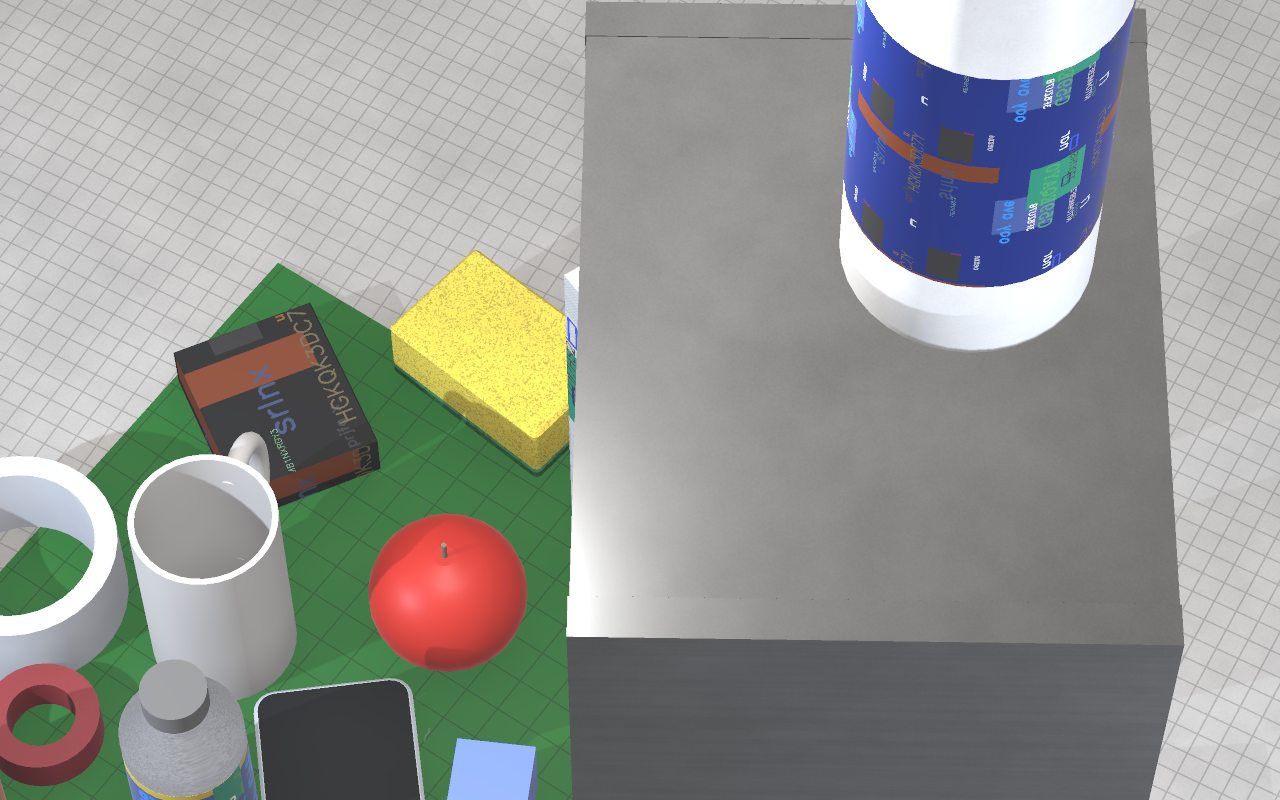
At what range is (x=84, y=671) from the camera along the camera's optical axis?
1.929 metres

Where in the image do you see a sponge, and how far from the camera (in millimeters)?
(491, 359), 1975 millimeters

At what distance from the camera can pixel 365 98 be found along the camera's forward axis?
83.06 inches

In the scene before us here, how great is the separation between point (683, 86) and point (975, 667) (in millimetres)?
245

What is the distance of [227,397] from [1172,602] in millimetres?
741

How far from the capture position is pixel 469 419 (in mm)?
1992

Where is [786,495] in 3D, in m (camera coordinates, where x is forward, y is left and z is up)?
(1.362, -0.049, -0.032)

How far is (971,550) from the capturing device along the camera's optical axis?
135.1cm

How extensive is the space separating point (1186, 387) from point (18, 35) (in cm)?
63.2

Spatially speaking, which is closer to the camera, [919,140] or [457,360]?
[919,140]

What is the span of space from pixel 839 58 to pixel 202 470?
51.5 centimetres

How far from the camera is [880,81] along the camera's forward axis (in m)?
1.294

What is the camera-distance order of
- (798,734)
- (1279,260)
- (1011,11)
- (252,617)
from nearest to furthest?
(1011,11) < (798,734) < (252,617) < (1279,260)

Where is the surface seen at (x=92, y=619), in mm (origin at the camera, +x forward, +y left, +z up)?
(1907, 255, -102)

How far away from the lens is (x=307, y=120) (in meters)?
2.102

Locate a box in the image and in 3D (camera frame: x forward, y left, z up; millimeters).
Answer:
(281, 402), at (1976, 173, -1)

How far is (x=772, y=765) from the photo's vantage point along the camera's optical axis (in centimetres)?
140.9

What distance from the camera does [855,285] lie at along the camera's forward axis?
4.596 ft

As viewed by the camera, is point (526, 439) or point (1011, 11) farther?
point (526, 439)
